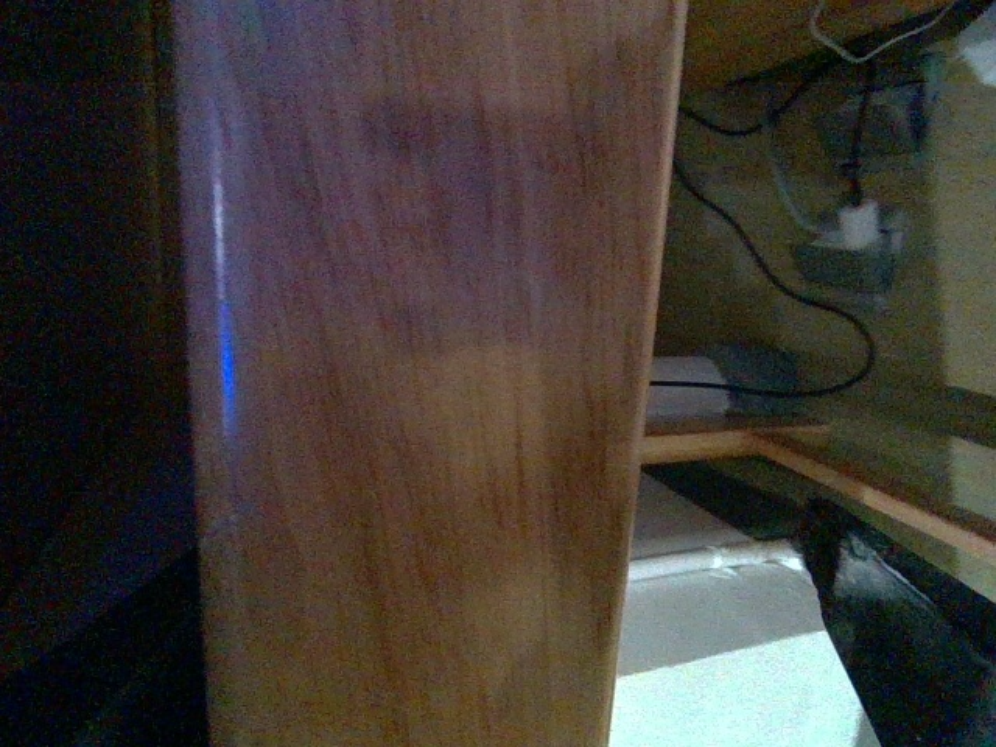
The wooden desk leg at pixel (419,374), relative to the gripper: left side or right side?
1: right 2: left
2
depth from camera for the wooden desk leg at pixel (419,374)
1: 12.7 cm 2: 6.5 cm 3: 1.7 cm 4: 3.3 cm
2
